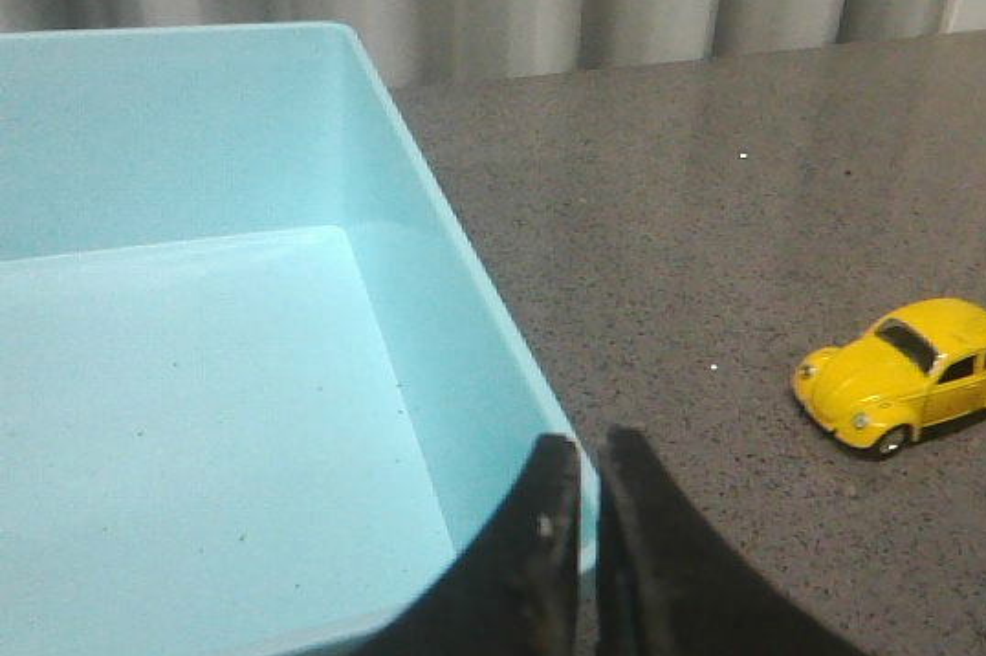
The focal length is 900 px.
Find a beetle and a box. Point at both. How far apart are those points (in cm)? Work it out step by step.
Beetle: pixel (939, 361), depth ≈ 34.3 cm
Box: pixel (275, 393), depth ≈ 34.2 cm
Difference in the image plane ≈ 25.0 cm
Depth difference = 34.3 − 34.2 = 0.1 cm
Total distance = √(difference in the image plane² + depth difference²) = √(25.0² + 0.1²) = 25.0 cm
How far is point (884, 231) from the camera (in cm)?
52.3
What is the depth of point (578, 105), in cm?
63.4
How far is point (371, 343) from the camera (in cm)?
37.1
